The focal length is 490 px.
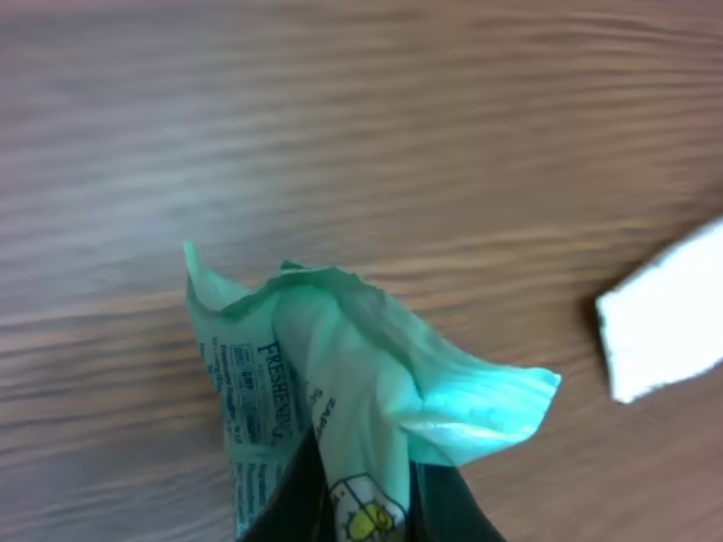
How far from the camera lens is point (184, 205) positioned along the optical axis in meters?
0.203

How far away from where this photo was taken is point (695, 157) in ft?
1.045

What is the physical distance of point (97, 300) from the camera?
190mm

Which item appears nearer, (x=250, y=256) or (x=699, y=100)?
(x=250, y=256)

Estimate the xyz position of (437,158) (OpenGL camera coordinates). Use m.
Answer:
(0.039, 0.057, -0.248)

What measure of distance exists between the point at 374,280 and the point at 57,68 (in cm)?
15.5

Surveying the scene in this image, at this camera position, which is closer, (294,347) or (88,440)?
(294,347)

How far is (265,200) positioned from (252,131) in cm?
3.1

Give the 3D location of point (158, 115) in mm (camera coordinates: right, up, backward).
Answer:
(-83, 64, -202)

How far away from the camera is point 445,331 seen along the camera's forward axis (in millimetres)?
244

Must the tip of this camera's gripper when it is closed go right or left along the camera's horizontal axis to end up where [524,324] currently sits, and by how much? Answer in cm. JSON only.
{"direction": "right", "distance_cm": 8.6}

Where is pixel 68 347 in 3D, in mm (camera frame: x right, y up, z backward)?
(-111, -29, -186)

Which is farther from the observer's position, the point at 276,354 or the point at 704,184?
the point at 704,184

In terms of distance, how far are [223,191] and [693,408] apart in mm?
311

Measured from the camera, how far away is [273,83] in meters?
0.220

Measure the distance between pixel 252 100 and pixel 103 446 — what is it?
0.154 metres

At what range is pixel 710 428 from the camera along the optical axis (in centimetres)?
30.9

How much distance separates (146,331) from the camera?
0.196m

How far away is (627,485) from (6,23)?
0.376 meters

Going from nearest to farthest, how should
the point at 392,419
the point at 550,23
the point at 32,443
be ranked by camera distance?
the point at 392,419, the point at 32,443, the point at 550,23

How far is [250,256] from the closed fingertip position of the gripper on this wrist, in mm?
133

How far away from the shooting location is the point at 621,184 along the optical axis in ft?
0.960

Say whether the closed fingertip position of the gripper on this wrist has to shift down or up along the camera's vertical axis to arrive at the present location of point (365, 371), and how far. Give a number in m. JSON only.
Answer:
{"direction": "up", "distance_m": 0.017}

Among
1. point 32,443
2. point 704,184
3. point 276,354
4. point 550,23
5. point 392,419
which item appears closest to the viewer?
point 392,419

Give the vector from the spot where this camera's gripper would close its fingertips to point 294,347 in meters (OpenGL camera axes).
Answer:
(-0.015, 0.020, 0.000)

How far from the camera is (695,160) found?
1.044 ft

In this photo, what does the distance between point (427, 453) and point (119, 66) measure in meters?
0.197
